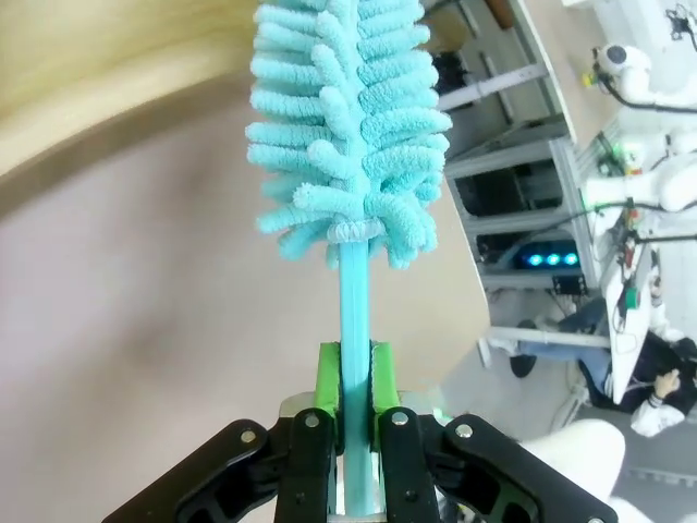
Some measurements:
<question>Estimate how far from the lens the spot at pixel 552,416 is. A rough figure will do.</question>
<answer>It's 103 inches away.</answer>
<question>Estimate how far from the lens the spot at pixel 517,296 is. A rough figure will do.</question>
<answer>It's 85 inches away.</answer>
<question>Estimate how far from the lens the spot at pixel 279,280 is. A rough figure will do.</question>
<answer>It's 16 inches away.</answer>
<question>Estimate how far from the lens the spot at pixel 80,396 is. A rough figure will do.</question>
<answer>It's 11 inches away.</answer>
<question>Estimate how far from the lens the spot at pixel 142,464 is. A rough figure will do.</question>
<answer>It's 12 inches away.</answer>
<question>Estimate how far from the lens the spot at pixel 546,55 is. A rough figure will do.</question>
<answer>It's 40 inches away.</answer>
